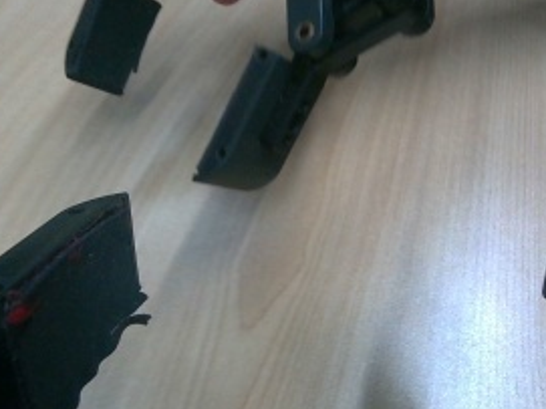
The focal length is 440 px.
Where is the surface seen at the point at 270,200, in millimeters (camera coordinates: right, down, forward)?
(-1, -2, 186)

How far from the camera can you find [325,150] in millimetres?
199

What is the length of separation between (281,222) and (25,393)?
0.124 m

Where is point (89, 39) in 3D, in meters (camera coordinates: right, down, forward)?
(-0.067, -0.060, 0.163)

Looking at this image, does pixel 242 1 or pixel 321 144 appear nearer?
pixel 321 144

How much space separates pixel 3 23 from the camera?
25.9 centimetres

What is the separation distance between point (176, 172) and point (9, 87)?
107mm

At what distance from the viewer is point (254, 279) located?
167mm

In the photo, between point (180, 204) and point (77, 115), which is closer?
point (180, 204)

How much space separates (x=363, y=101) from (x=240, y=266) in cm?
10.5

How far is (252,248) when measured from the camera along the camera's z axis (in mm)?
174

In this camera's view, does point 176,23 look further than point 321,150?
Yes

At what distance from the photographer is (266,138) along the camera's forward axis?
117 millimetres

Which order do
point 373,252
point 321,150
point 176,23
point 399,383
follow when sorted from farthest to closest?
point 176,23 → point 321,150 → point 373,252 → point 399,383

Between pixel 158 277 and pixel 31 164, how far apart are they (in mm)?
86

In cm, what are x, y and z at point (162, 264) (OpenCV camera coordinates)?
(-4.2, 2.3, 17.2)

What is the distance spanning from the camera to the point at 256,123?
0.375 feet

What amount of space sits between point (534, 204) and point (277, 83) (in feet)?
0.436

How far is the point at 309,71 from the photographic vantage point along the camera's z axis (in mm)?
114

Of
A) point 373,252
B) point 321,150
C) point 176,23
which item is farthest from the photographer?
point 176,23

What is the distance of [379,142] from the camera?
0.657ft

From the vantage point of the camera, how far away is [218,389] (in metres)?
0.147

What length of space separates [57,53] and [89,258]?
207 millimetres
